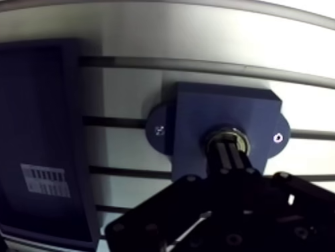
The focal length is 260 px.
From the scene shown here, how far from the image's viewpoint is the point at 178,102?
0.170 m

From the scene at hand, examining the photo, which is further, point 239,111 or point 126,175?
point 126,175

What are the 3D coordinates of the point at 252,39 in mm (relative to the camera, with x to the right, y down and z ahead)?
(61, -63, 172)

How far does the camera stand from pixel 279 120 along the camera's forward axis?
0.191 metres

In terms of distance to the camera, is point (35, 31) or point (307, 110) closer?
point (35, 31)

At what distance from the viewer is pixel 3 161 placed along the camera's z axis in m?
0.223

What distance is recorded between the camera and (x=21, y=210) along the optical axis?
253mm

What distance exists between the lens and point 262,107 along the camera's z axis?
17.1 centimetres

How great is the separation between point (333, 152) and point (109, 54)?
22.4 centimetres

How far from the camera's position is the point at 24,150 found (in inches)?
8.49

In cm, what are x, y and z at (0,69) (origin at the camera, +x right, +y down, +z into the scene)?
(-14.3, -4.8, 18.1)

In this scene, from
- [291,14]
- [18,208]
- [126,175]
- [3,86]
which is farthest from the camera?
[18,208]

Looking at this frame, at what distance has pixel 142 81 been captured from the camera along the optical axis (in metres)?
0.191

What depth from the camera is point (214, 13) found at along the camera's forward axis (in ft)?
0.544

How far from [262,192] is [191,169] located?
9.0cm

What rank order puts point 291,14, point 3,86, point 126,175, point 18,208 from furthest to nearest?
point 18,208 > point 126,175 > point 3,86 > point 291,14

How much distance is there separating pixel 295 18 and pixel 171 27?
9.6 centimetres

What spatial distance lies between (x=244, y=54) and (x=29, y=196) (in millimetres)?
251

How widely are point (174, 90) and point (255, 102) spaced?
0.200 feet

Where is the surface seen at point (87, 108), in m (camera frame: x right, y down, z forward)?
(-0.065, -0.014, 0.202)

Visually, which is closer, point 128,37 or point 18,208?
point 128,37

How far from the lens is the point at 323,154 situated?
0.706 ft

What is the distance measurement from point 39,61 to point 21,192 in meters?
0.149
